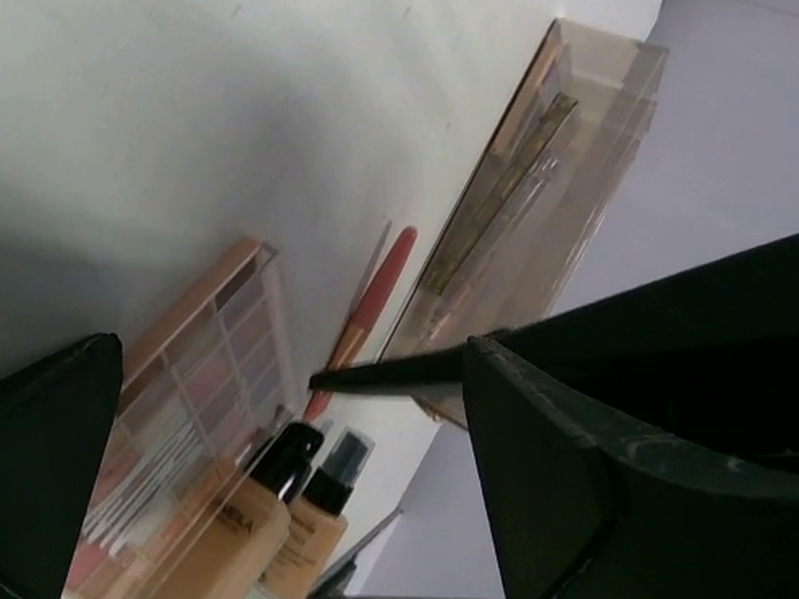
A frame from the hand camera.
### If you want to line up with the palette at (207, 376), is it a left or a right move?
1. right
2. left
2.

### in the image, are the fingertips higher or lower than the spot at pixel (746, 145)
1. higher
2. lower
2.

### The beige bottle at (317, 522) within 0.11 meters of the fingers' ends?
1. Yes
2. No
2.

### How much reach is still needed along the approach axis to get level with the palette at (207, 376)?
0.6 inches

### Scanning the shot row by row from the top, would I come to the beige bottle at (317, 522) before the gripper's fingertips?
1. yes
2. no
2.

